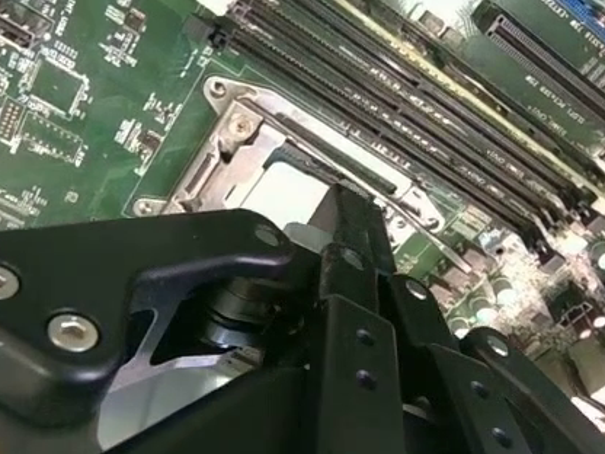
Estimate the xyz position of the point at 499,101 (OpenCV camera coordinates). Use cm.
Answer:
(6.8, -4.3, 19.8)

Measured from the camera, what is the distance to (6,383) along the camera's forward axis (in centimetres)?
6.6

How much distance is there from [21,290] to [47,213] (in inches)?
6.51

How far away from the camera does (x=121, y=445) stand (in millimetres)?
65

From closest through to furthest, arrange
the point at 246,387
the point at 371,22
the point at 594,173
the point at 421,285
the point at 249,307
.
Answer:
the point at 246,387
the point at 249,307
the point at 421,285
the point at 371,22
the point at 594,173

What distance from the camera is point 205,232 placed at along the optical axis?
0.340 feet

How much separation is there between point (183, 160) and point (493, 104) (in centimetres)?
11.1

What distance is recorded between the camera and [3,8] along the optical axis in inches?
6.88

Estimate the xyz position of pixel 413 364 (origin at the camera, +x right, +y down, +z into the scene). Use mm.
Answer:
(20, 25, 103)

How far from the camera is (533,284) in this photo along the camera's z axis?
242 mm

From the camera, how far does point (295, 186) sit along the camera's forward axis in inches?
8.18

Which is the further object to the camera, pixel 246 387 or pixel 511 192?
pixel 511 192

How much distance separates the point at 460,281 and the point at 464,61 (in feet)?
0.290

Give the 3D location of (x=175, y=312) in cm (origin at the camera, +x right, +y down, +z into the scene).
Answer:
(-2.2, 1.5, 9.8)

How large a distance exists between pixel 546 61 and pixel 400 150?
0.054 metres

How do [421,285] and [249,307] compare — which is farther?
[421,285]

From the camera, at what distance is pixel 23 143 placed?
209mm

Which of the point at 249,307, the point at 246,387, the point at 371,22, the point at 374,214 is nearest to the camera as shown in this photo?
the point at 246,387

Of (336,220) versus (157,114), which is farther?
(157,114)

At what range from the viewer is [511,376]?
0.108 metres

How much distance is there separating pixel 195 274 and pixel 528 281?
7.28 inches

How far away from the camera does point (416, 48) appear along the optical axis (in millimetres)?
187

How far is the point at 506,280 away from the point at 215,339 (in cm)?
16.7
